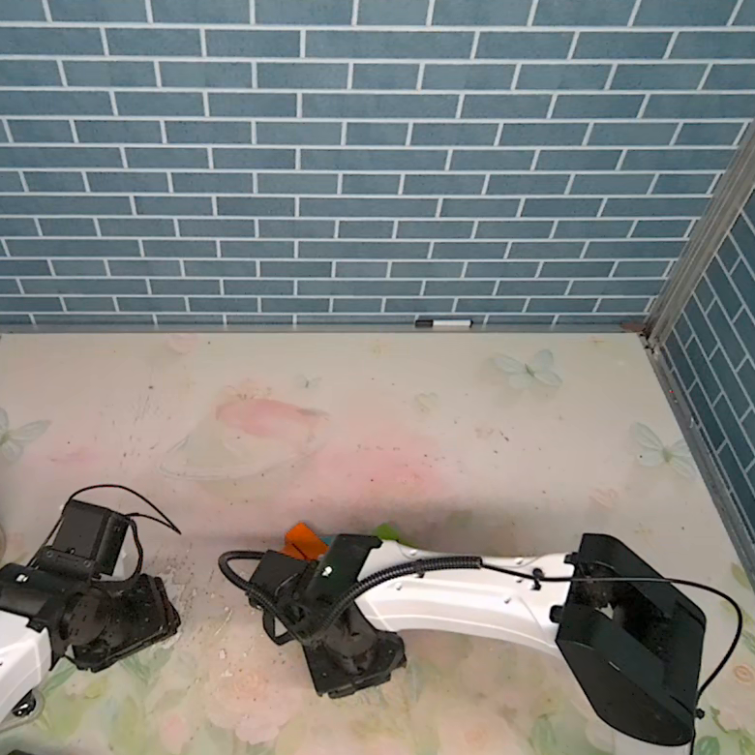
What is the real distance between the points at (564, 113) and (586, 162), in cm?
9.0
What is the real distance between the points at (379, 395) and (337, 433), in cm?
10.4
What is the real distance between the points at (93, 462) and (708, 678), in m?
0.816
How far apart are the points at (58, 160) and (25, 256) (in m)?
0.200
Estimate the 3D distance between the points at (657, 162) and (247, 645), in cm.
88.3
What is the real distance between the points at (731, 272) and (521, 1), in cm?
53.6
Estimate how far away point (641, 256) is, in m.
1.165
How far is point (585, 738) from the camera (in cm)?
82.2
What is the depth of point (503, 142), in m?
1.002
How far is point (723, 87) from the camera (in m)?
0.946
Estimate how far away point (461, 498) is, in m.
1.021
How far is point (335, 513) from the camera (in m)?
1.012
